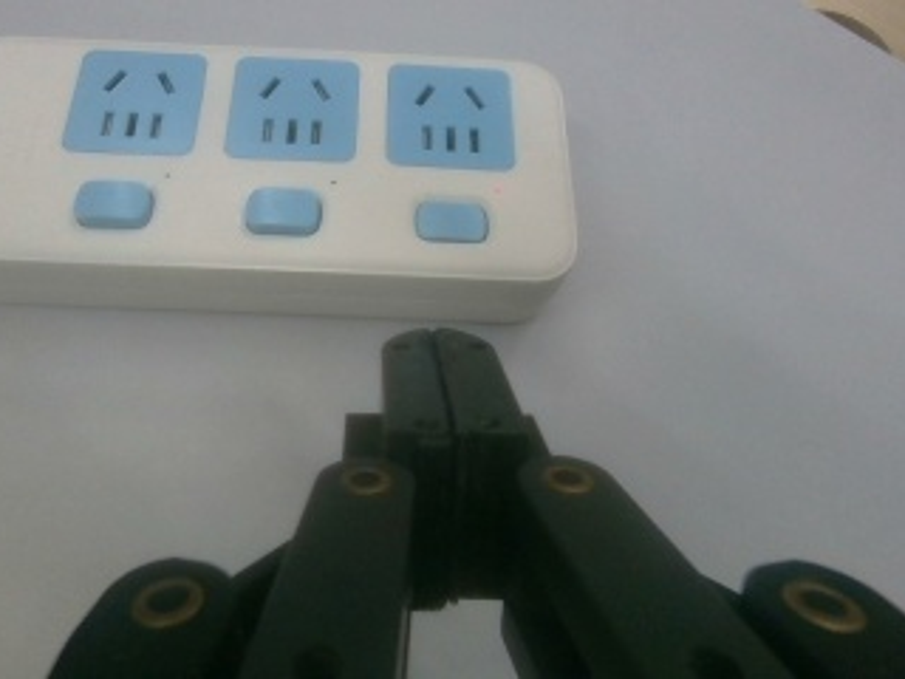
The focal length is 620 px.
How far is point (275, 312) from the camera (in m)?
0.172
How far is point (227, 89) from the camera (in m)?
0.167
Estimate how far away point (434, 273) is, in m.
0.151
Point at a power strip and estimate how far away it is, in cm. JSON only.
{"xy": [159, 176], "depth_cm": 15.6}
